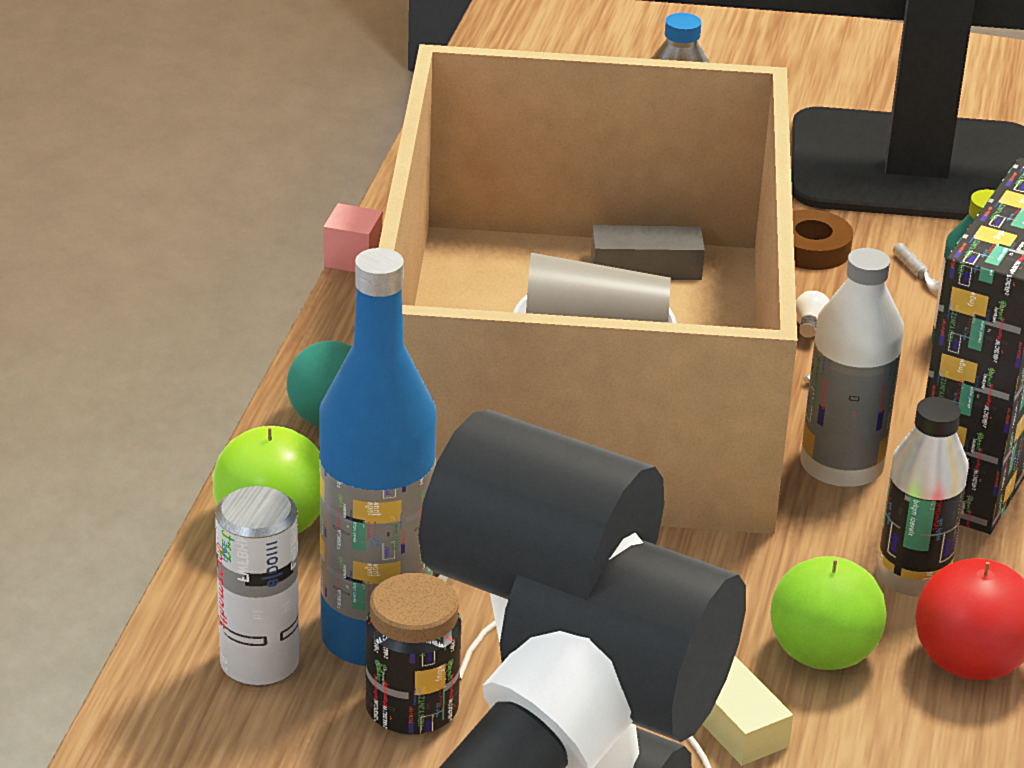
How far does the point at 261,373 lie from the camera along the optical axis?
3466 millimetres

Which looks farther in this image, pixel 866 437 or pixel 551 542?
pixel 866 437

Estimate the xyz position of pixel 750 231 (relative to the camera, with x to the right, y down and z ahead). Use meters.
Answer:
(0.201, -0.129, 2.261)

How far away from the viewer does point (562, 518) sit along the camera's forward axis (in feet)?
4.225

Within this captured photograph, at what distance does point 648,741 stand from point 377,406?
317 mm

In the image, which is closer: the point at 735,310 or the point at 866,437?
the point at 866,437

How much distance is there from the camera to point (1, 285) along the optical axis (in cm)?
361.3

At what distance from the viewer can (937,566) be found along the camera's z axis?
188.7cm

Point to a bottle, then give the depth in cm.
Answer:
(372, 459), 171.7 cm

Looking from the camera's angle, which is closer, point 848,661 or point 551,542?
point 551,542

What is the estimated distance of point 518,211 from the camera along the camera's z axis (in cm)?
226.5

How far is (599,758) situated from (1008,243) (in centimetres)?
71.4

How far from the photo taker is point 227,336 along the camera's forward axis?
3.533m

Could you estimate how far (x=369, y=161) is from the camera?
3.920 metres

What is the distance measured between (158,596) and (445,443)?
0.761 ft

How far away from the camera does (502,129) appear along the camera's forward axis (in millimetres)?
2221

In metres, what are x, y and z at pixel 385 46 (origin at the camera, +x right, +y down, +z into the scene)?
(-0.199, -0.530, 4.215)

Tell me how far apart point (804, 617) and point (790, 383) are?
0.178 m
